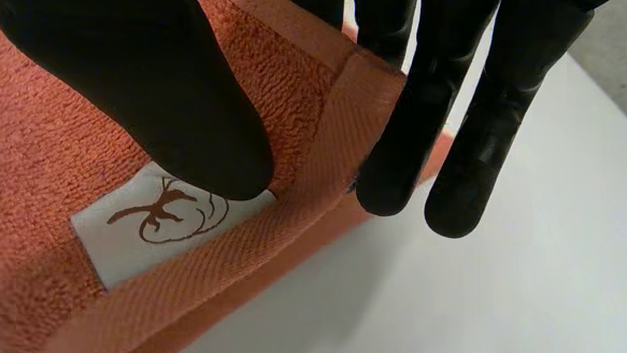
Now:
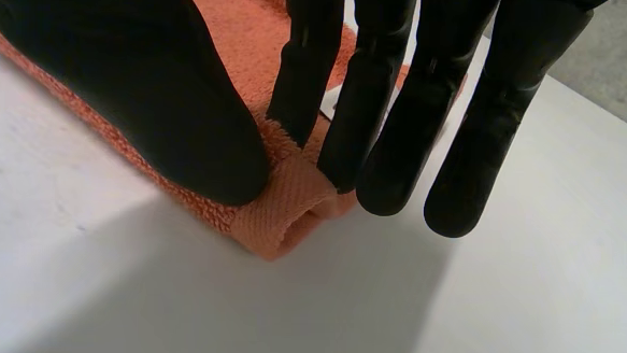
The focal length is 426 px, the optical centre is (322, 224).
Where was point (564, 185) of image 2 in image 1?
[570, 229]
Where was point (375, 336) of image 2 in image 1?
[341, 338]
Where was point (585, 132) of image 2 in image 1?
[620, 174]
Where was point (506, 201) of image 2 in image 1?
[504, 236]
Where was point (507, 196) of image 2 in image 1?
[508, 230]
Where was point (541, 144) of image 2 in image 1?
[567, 180]
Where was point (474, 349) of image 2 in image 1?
out of view
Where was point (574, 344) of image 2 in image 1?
out of view
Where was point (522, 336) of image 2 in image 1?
out of view
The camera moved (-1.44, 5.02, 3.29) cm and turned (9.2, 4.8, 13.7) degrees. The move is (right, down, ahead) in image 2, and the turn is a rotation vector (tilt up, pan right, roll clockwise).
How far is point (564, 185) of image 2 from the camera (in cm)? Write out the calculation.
Same point in image 1: (570, 229)
Lens distortion: small
Corrected for the turn = (570, 229) rotated by (-9.2, -4.8, -13.7) degrees = (528, 243)
Shift in y = 243 − 185 = 58 px
Pixels from centre = 243 − 224 = 19 px
Depth = (focal length × move down − pixels from centre × move ahead) / shift = (426 × 5.02 − 19 × 3.29) / 58 = (2138.52 − 62.51) / 58 = 2076.01 / 58 = 35.8 cm
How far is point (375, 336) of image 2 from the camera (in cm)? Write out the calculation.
Same point in image 1: (341, 338)
Lens distortion: small
Corrected for the turn = (341, 338) rotated by (-9.2, -4.8, -13.7) degrees = (342, 410)
Shift in y = 410 − 336 = 74 px
Pixels from centre = 410 − 224 = 186 px
Depth = (focal length × move down − pixels from centre × move ahead) / shift = (426 × 5.02 − 186 × 3.29) / 74 = (2138.52 − 611.94) / 74 = 1526.58 / 74 = 20.6 cm
